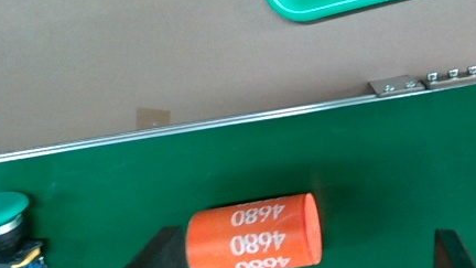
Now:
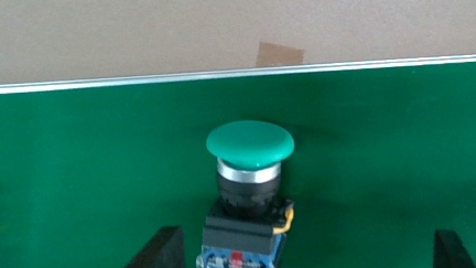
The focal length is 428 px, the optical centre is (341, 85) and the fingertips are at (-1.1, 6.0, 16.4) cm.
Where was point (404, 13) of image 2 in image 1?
[237, 76]
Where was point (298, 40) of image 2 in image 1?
[164, 104]
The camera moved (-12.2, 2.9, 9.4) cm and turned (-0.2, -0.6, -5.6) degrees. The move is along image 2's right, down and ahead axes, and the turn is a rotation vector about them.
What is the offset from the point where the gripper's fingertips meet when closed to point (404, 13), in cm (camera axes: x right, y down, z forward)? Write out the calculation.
In image 1: (237, 76)
Lens distortion: small
Without the rotation = (237, 76) rotated by (0.2, 0.6, 5.6) degrees = (243, 65)
Disparity in x = 243 - 404 = -161 px
Pixels from centre = 243 - 341 = -98 px
Depth = (focal length * move right - pixels from centre * move ahead) / disparity = (428 * (-12.2) - (-98) * 9.4) / (-161) = (-5221.6 - (-921.2)) / (-161) = -4300.4 / (-161) = 26.7 cm
Right of the camera = (x - centre x) * depth / focal length = (404 - 341) * 26.7 / 428 = 3.9 cm
Down from the camera = (y - centre y) * depth / focal length = (13 - 85) * 26.7 / 428 = -4.5 cm
Offset = (right, down, depth) - fingertips = (3.9, -4.5, 26.7) - (-1.1, 6.0, 16.4) = (5.0, -10.5, 10.3) cm
Between the fingers? no
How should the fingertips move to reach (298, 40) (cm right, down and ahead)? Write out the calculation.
In image 1: (164, 104)
Lens distortion: small
Without the rotation = (164, 104) rotated by (0.2, 0.6, 5.6) degrees = (168, 85)
Disparity in x = 168 - 298 = -130 px
Pixels from centre = 168 - 341 = -173 px
Depth = (focal length * move right - pixels from centre * move ahead) / disparity = (428 * (-12.2) - (-173) * 9.4) / (-130) = (-5221.6 - (-1626.2)) / (-130) = -3595.4 / (-130) = 27.7 cm
Right of the camera = (x - centre x) * depth / focal length = (298 - 341) * 27.7 / 428 = -2.8 cm
Down from the camera = (y - centre y) * depth / focal length = (40 - 85) * 27.7 / 428 = -2.9 cm
Offset = (right, down, depth) - fingertips = (-2.8, -2.9, 27.7) - (-1.1, 6.0, 16.4) = (-1.7, -8.9, 11.3) cm
Between the fingers? no
